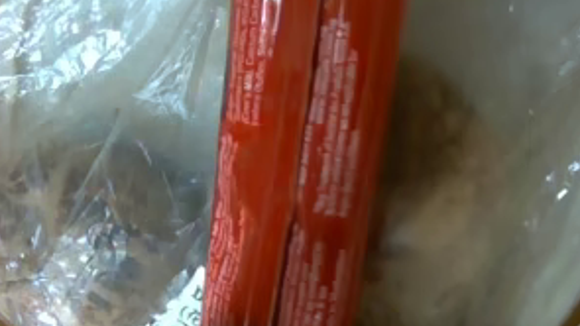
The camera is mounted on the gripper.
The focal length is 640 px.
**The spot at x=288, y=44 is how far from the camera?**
7.5 cm

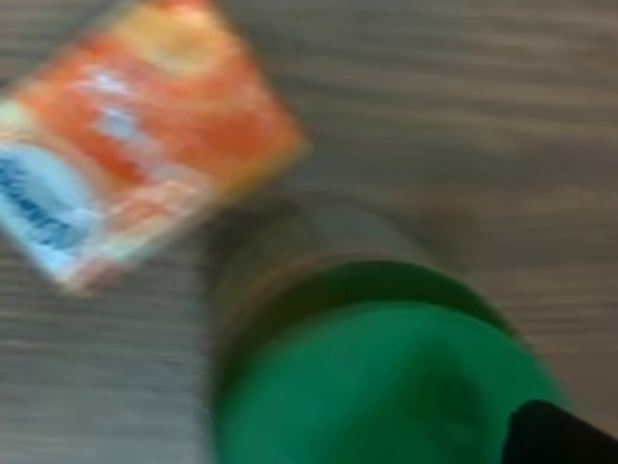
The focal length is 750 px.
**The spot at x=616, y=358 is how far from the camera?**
23.9 cm

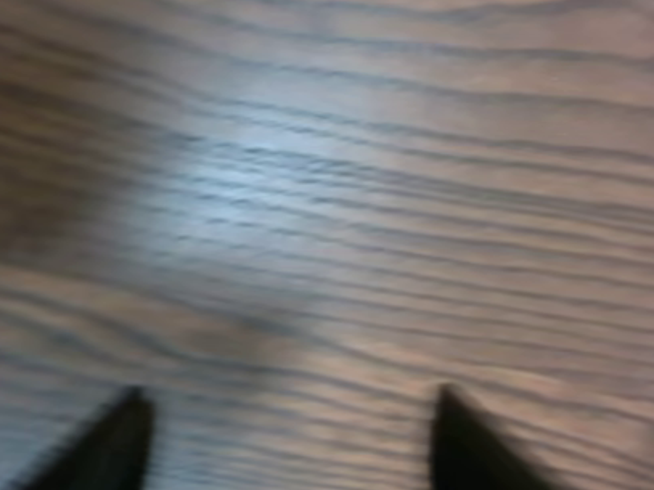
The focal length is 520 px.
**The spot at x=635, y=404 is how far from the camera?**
19.2 cm

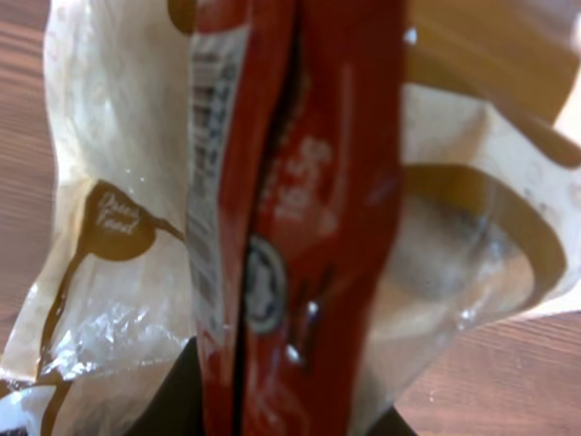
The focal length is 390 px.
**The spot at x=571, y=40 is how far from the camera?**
19.9 cm

